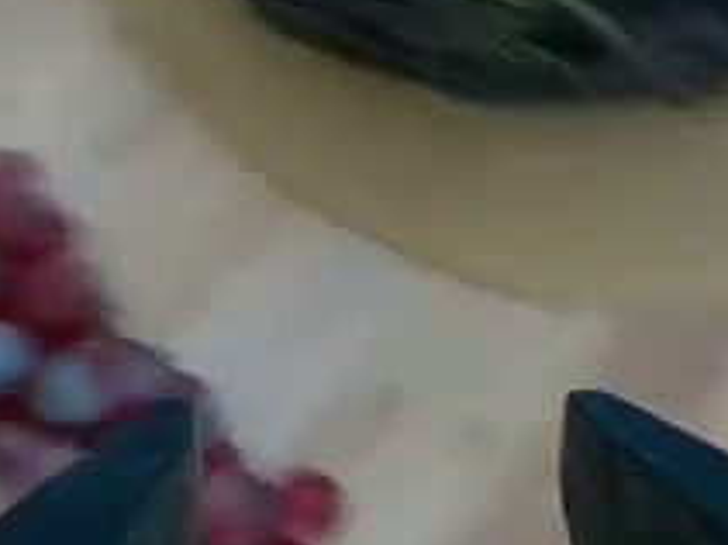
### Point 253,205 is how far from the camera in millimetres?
325 mm, roughly.

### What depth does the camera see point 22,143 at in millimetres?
It's 317 mm away.

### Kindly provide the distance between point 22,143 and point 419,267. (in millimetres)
Best guess: 121 mm.

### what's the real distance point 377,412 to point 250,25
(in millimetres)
Roughly 127 mm in a straight line.

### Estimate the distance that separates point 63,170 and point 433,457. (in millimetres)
That's roughly 132 mm.

